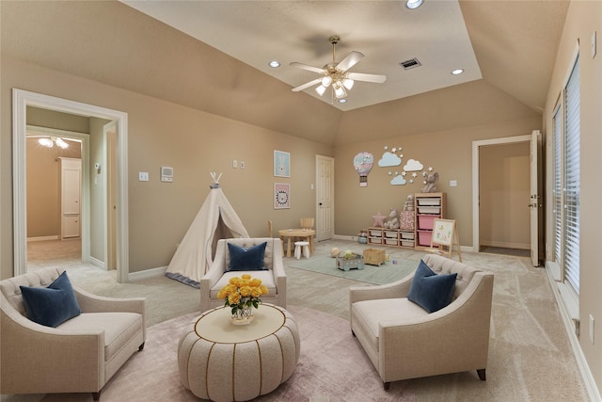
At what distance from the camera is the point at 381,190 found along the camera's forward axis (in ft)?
24.0

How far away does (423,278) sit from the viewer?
2082 mm

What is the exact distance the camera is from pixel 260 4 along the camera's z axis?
2.90 m

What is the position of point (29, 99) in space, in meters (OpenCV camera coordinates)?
(-3.04, -1.14, 3.21)

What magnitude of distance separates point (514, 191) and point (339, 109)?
14.3 feet

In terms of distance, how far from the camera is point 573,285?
2.67 meters

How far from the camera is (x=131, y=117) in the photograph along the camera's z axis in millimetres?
4117

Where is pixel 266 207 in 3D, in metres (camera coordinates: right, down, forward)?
(-0.75, 0.14, 6.24)

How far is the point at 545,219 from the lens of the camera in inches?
195

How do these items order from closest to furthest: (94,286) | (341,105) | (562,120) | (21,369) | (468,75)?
(21,369) < (562,120) < (94,286) < (468,75) < (341,105)

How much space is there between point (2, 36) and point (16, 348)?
10.3 ft

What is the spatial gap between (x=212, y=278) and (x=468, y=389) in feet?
7.20

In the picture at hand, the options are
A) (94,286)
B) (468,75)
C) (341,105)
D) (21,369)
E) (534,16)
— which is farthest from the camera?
(341,105)

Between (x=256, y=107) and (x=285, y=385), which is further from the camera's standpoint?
(x=256, y=107)

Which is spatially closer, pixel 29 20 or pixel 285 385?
pixel 285 385

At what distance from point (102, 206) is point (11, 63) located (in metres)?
2.47

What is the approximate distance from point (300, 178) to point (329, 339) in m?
5.03

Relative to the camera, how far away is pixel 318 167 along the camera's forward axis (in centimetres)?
763

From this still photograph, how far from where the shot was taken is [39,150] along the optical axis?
762 cm

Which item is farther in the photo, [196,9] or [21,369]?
[196,9]

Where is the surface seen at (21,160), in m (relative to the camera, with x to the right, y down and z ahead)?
(-3.09, -0.45, 3.17)

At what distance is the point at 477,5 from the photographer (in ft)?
9.12

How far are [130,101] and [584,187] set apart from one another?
5.05 meters
